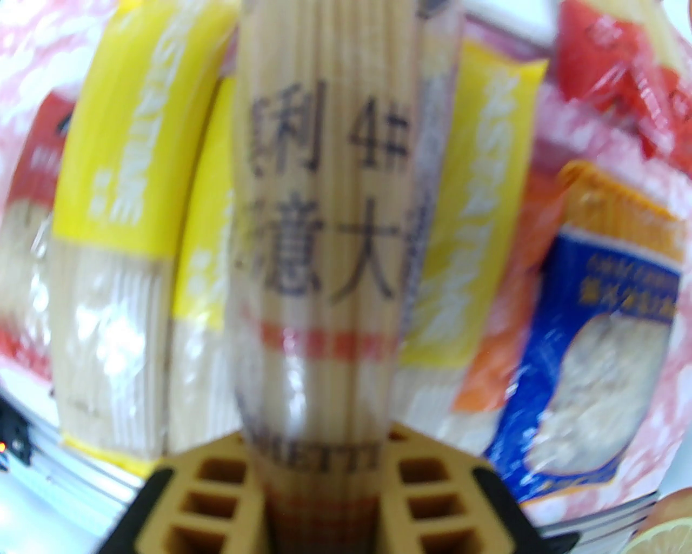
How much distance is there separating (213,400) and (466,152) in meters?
0.177

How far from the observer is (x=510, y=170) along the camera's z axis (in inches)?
5.52

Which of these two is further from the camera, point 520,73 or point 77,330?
point 77,330

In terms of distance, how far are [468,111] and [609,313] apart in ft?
0.556

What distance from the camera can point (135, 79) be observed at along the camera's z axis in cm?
14.7

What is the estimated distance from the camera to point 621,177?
0.217 metres

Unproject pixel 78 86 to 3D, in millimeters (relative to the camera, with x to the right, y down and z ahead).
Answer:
(-209, -149, 220)

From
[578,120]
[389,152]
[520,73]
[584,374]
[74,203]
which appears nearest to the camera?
[389,152]

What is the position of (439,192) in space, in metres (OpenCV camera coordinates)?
(0.047, -0.028, 0.141)

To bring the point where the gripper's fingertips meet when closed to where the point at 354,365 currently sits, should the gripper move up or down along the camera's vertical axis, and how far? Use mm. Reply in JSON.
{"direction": "up", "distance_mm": 35}

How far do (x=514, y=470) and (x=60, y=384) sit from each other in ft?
1.013

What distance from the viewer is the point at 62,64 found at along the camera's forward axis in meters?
0.220

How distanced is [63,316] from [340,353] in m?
0.194

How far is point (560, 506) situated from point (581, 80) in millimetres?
363

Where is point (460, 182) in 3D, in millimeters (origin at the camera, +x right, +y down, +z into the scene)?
(57, -33, 140)

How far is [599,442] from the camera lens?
0.183 m

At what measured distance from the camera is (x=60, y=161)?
6.77 inches

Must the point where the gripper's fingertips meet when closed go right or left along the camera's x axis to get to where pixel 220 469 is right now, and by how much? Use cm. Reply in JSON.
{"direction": "left", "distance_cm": 2.3}

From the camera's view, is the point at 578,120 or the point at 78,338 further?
the point at 578,120

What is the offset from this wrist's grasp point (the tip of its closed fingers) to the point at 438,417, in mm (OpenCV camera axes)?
(55, 29, 72)

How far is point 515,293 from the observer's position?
0.557 ft

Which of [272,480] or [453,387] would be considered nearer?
[272,480]

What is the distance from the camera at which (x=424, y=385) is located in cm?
15.5

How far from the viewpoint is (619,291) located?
17.7 cm

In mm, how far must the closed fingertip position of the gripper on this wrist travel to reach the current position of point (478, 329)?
97

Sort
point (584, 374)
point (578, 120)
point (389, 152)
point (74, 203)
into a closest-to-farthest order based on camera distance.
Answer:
1. point (389, 152)
2. point (74, 203)
3. point (584, 374)
4. point (578, 120)

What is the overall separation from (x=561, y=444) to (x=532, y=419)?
0.137ft
